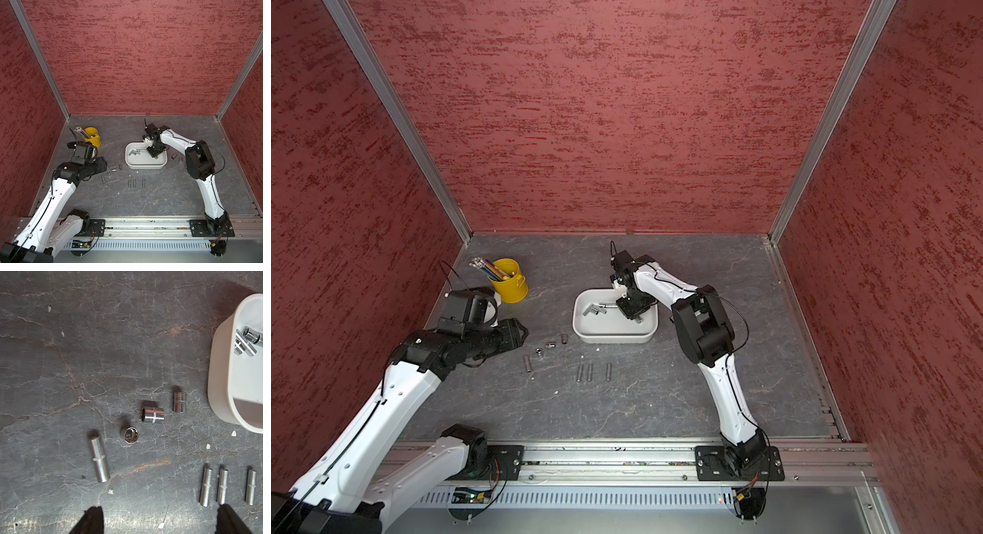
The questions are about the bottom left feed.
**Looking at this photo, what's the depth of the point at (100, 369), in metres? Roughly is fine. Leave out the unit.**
0.26

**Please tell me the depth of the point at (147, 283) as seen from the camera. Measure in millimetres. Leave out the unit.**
275

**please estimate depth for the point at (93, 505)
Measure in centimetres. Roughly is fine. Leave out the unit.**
25

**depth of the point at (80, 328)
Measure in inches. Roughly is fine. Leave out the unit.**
10

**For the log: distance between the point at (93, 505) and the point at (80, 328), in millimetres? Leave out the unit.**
195

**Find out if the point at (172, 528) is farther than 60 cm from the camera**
Nope.

